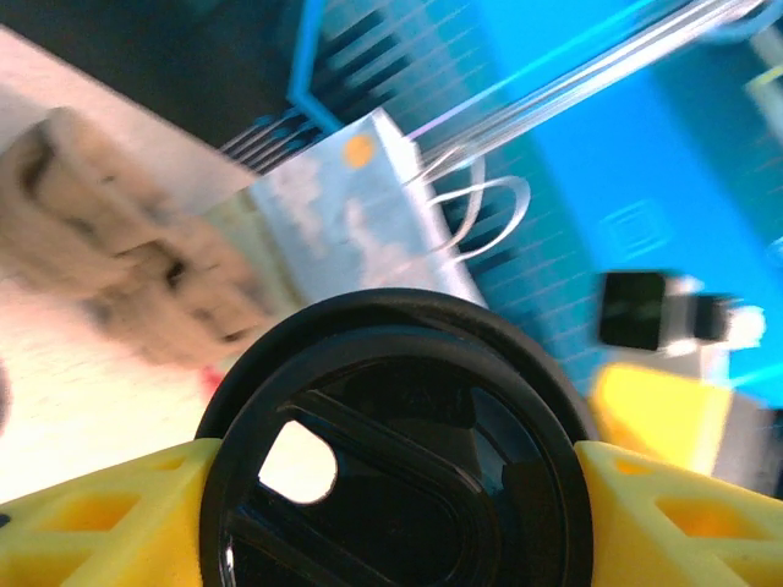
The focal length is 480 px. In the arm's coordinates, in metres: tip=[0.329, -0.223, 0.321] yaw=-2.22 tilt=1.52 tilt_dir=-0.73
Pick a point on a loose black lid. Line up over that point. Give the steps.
Loose black lid: pixel (404, 405)
Spot straight below the gripper: (397, 467)
Gap right in the picture ≈ -0.013 m
Gap up in the picture ≈ 0.001 m
Picture right, in the arm's axes = (cos(yaw), sin(yaw)) = (cos(-2.22), sin(-2.22)) = (-0.605, -0.797)
Picture up, in the arm's axes = (-sin(yaw), cos(yaw)) = (0.797, -0.605)
Move = gap right × picture right + gap up × picture up = -0.013 × (-0.605, -0.797) + 0.001 × (0.797, -0.605) = (0.009, 0.010) m
New position = tip + move = (0.329, -0.223) + (0.009, 0.010) = (0.338, -0.213) m
Distance to move = √(0.009² + 0.010²) = 0.013 m
Lined up before moving (within 0.02 m)? 0.013 < 0.02, so yes
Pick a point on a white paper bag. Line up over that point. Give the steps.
White paper bag: pixel (356, 208)
Spot straight below the gripper: (397, 467)
Gap right in the picture ≈ 0.054 m, ignoring height (the point only appears left of the landing spot because of the viewpoint)
Gap up in the picture ≈ 0.335 m
Picture right, in the arm's axes = (cos(yaw), sin(yaw)) = (cos(-2.22), sin(-2.22)) = (-0.605, -0.797)
Picture up, in the arm's axes = (-sin(yaw), cos(yaw)) = (0.797, -0.605)
Move = gap right × picture right + gap up × picture up = 0.054 × (-0.605, -0.797) + 0.335 × (0.797, -0.605) = (0.234, -0.246) m
New position = tip + move = (0.329, -0.223) + (0.234, -0.246) = (0.563, -0.469) m
Distance to move = √(0.234² + (-0.246)²) = 0.340 m
Lined up before moving (within 0.02 m)? 0.340 ≥ 0.02, so no
